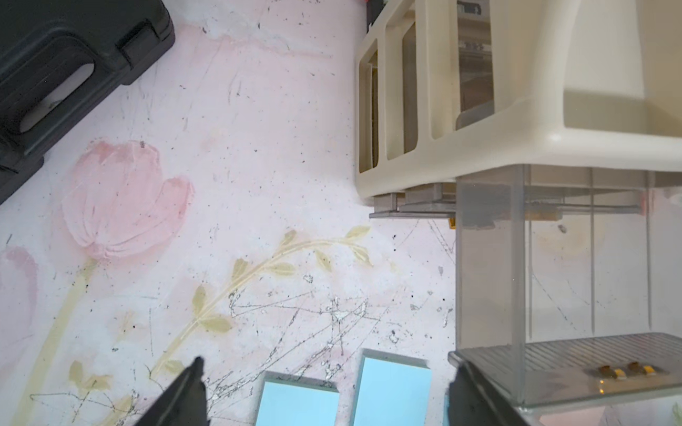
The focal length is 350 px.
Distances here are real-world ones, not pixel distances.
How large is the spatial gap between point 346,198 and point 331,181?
0.080 feet

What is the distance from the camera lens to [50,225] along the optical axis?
1.021ft

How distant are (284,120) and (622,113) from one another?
0.924ft

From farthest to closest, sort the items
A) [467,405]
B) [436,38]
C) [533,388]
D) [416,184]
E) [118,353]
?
1. [118,353]
2. [416,184]
3. [436,38]
4. [533,388]
5. [467,405]

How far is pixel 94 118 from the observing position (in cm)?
32.3

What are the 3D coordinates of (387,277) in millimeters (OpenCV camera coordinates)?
(50, 64, 395)

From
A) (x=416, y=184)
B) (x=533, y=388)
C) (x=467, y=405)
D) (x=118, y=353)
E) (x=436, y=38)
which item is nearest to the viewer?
(x=467, y=405)

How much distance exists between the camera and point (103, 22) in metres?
0.271

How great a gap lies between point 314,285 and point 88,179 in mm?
236

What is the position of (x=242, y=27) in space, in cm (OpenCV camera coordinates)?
(-10.5, -18.7, 36.3)

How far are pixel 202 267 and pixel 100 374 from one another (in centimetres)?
11.9

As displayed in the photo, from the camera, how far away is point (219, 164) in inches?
13.86

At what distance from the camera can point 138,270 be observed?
0.330 metres

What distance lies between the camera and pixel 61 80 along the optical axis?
30.5 centimetres

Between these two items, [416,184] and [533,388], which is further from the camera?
[416,184]

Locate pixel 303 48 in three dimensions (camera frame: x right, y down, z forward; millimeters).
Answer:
(-42, -171, 380)

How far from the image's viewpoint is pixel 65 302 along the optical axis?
31.3 cm

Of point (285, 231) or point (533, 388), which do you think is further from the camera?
point (285, 231)

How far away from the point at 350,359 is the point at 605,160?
292 mm

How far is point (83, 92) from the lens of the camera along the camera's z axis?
11.20 inches

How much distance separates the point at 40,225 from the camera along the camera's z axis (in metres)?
0.309

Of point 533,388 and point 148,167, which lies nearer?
point 533,388

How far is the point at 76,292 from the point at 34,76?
0.581 feet
